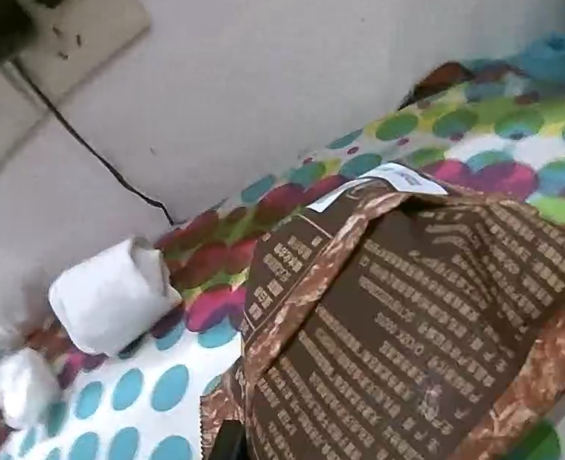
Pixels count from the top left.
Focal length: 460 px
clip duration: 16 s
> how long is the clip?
The clip is 16 s long.
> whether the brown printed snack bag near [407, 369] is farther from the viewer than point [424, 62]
no
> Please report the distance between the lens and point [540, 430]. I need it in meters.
0.096
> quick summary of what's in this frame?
A brown printed package and some white bundled items sit on a colorful polka-dot cloth next to a pale wall, with a dark cable hanging down from an outlet panel.
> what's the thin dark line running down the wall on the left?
It's a dark cable coming down from the wall outlet.
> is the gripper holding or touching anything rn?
Can't tell for sure from this view
